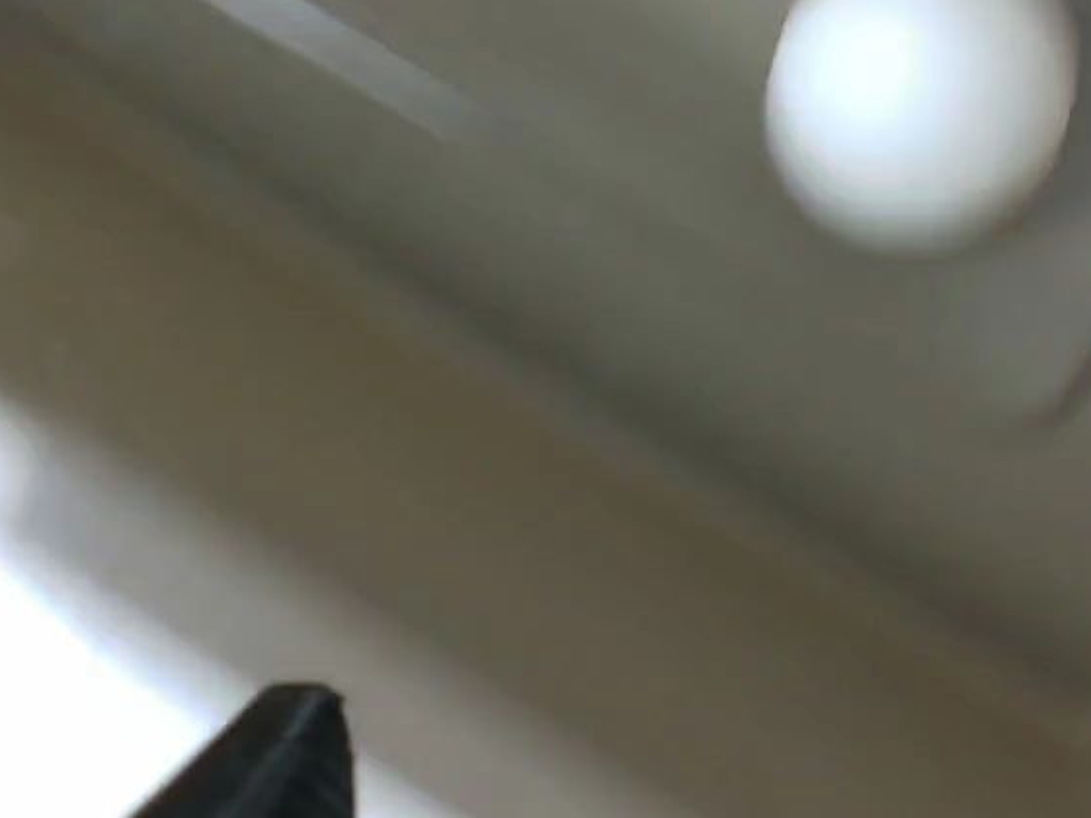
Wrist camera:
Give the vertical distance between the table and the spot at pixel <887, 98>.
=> 3.5 centimeters
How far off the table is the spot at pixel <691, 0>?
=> 0.0 centimeters
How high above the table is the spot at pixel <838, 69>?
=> 3.3 centimeters
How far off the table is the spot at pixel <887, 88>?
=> 3.5 centimeters
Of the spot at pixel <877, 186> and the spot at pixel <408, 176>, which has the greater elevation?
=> The spot at pixel <877, 186>
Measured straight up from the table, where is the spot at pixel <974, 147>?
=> 3.3 centimeters
